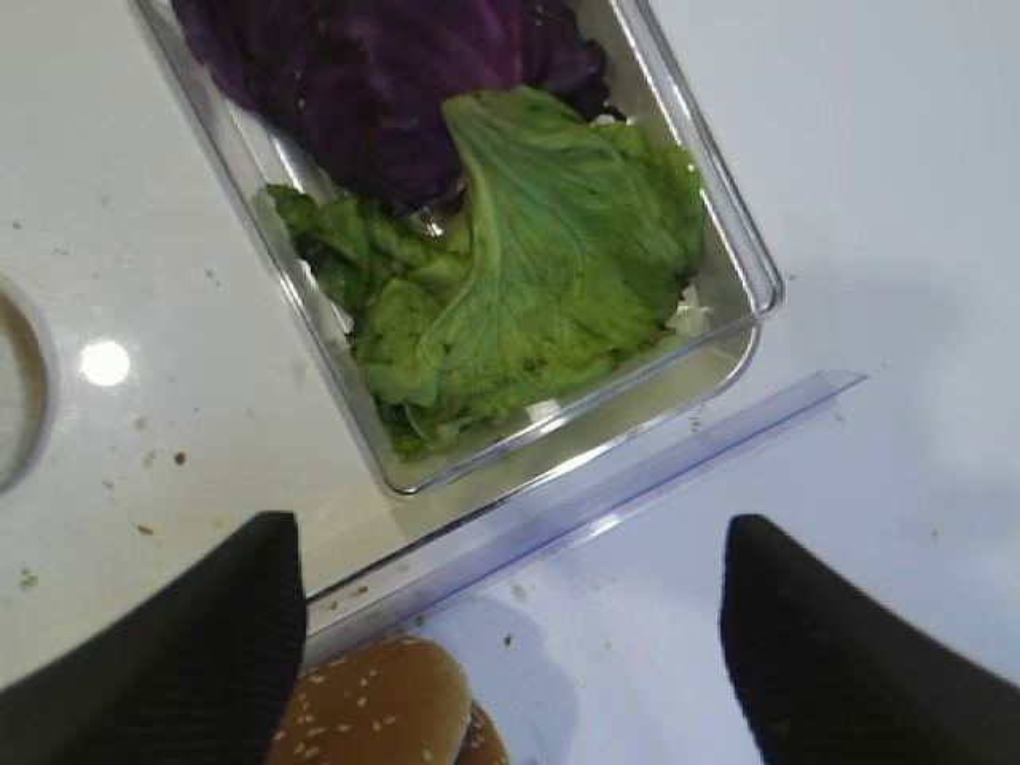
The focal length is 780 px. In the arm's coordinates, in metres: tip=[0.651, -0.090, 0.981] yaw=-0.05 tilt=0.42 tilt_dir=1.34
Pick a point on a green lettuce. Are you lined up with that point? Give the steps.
Green lettuce: pixel (553, 279)
Where the gripper would land: (475, 466)
Offset right in the image ≈ 0.024 m
Offset up in the image ≈ 0.063 m
Image right, in the arm's axes = (cos(yaw), sin(yaw)) = (cos(-0.05), sin(-0.05)) = (0.999, -0.050)
Image up, in the arm's axes = (-sin(yaw), cos(yaw)) = (0.050, 0.999)
Move = offset right * image right + offset up * image up = 0.024 * (0.999, -0.050) + 0.063 * (0.050, 0.999) = (0.027, 0.062) m
Goal = tip + move = (0.651, -0.090) + (0.027, 0.062) = (0.678, -0.028) m
Length of the move = sqrt(0.027^2 + 0.062^2) = 0.068 m
Lined up (within 0.02 m)? 0.068 >= 0.02, so no
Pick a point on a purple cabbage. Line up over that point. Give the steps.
Purple cabbage: pixel (353, 75)
Where the gripper would land: (475, 466)
Offset right in the image ≈ -0.038 m
Offset up in the image ≈ 0.119 m
Image right, in the arm's axes = (cos(yaw), sin(yaw)) = (cos(-0.05), sin(-0.05)) = (0.999, -0.050)
Image up, in the arm's axes = (-sin(yaw), cos(yaw)) = (0.050, 0.999)
Move = offset right * image right + offset up * image up = -0.038 * (0.999, -0.050) + 0.119 * (0.050, 0.999) = (-0.032, 0.121) m
Goal = tip + move = (0.651, -0.090) + (-0.032, 0.121) = (0.619, 0.031) m
Length of the move = sqrt((-0.032)^2 + 0.121^2) = 0.125 m
Lined up to begin with (within 0.02 m)? 0.125 >= 0.02, so no
